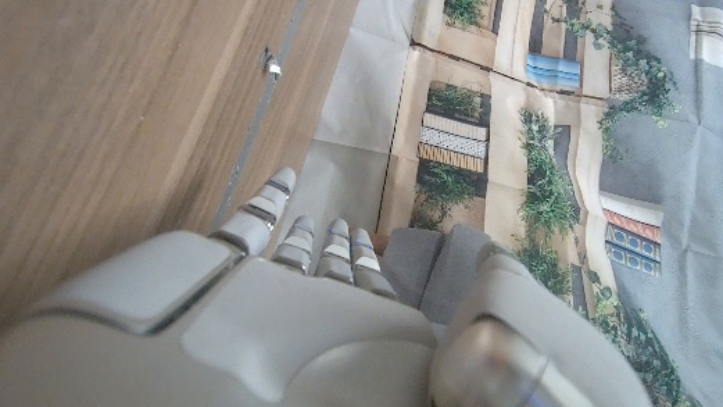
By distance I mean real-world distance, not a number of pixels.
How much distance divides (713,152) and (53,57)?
967mm

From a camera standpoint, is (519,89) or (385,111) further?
(519,89)

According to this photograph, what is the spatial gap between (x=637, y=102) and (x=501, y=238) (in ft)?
1.46

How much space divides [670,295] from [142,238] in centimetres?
82.8

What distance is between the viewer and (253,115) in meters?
0.26

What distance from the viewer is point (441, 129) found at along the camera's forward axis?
1.837ft

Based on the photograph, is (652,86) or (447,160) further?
(652,86)

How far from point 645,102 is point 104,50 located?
0.86m

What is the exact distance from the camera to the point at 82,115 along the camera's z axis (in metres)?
0.12

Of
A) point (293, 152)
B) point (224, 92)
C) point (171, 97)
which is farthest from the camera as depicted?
point (293, 152)

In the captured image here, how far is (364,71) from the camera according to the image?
0.59 meters

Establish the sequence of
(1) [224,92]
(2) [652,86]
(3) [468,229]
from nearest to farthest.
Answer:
(1) [224,92] → (3) [468,229] → (2) [652,86]

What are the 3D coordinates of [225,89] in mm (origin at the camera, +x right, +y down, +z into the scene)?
(-84, -66, 205)

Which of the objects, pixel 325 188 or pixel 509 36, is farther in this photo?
pixel 509 36

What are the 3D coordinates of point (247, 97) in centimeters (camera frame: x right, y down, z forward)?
(-8.2, -7.2, 24.0)

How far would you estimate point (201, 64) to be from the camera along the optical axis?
173 mm

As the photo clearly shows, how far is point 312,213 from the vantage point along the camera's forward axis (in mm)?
526

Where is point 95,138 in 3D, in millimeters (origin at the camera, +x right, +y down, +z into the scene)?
(-95, -22, 122)

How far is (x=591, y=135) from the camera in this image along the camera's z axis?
0.60 meters

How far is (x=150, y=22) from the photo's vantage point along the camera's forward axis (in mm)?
131

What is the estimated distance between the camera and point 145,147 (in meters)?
0.15

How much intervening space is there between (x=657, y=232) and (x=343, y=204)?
64.0cm

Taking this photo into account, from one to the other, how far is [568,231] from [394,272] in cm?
32.2
